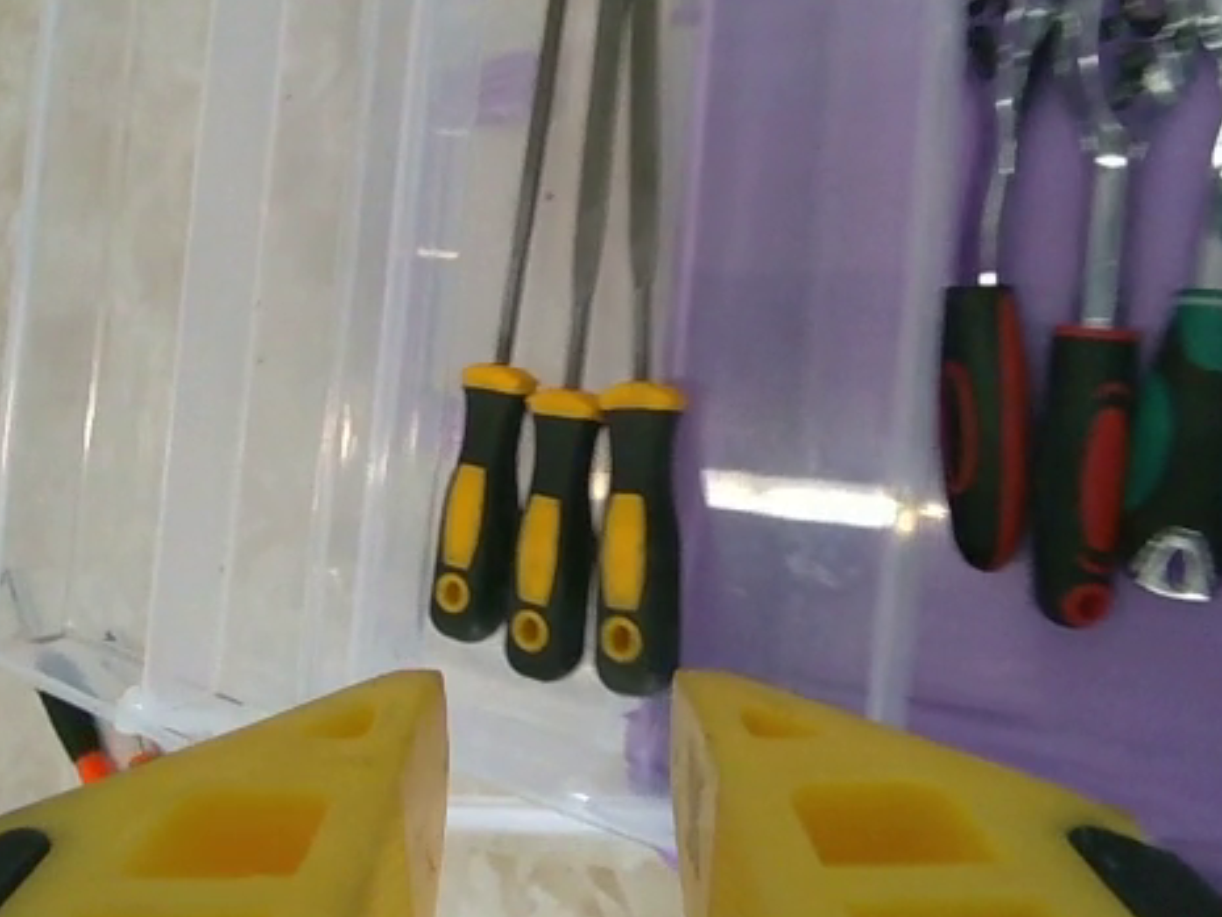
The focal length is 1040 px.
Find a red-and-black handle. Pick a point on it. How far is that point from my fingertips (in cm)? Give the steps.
Where the fingertips would meet: at (559, 722), depth ≈ 9.3 cm
Red-and-black handle: at (1073, 516), depth ≈ 22.5 cm
Forward = object depth - fingertip depth = 22.5 - 9.3 = 13.2 cm
Right of the fingertips ≈ 11.3 cm
Down from the fingertips ≈ 0.5 cm
Distance = sqrt(forward^2 + right^2 + down^2) = sqrt(13.2^2 + 11.3^2 + 0.5^2) = 17.4 cm
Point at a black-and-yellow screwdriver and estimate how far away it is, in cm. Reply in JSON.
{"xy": [479, 511], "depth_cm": 22.3}
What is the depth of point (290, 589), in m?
0.371
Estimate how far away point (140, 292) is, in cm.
42.7
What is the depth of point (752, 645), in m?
0.200
